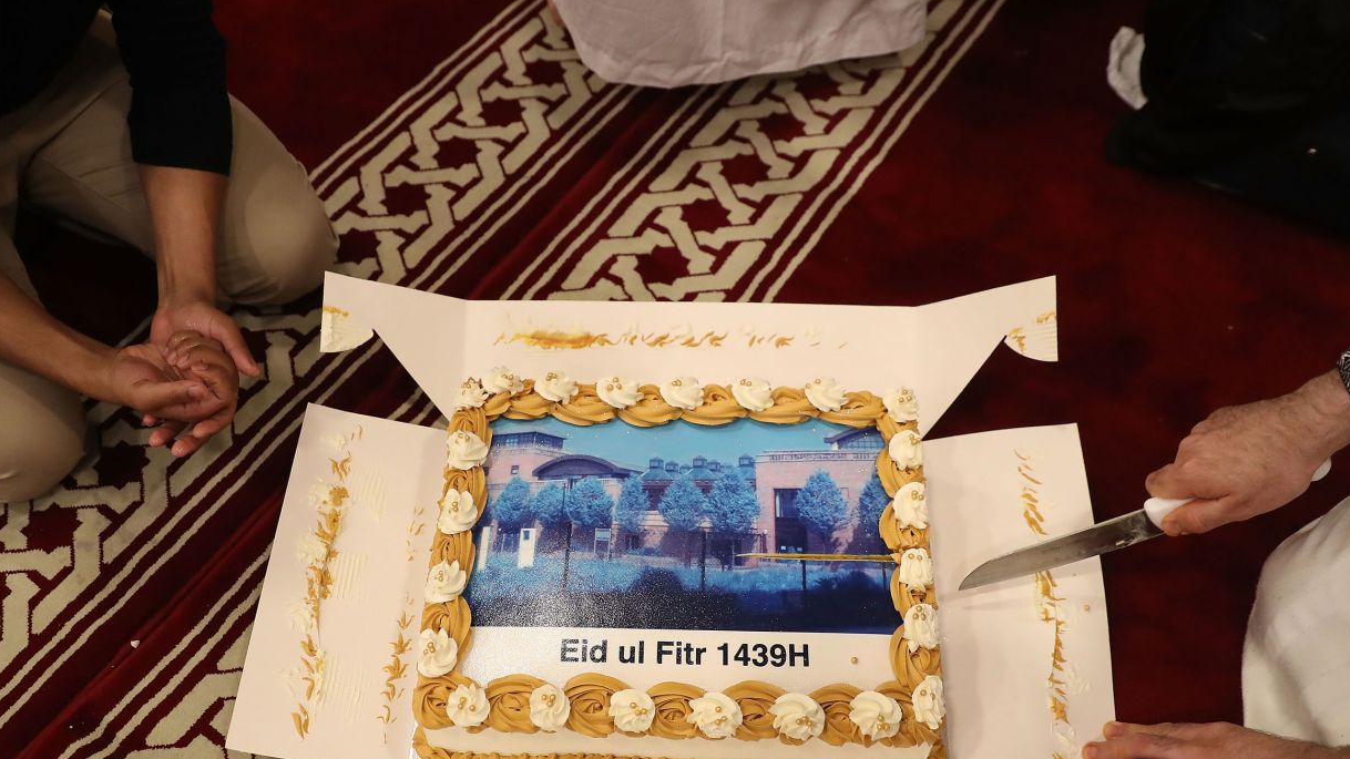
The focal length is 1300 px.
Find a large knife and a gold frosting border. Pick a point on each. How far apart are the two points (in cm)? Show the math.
Large knife: at (1086, 541), depth ≈ 106.0 cm
Gold frosting border: at (671, 695), depth ≈ 101.3 cm
Difference in the image plane ≈ 36.1 cm
Depth difference = 106.0 − 101.3 = 4.7 cm
Straight-line distance = √(difference in the image plane² + depth difference²) = √(36.1² + 4.7²) = 36.4 cm
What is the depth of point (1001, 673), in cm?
113.8
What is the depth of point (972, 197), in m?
1.48
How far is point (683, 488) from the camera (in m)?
1.11
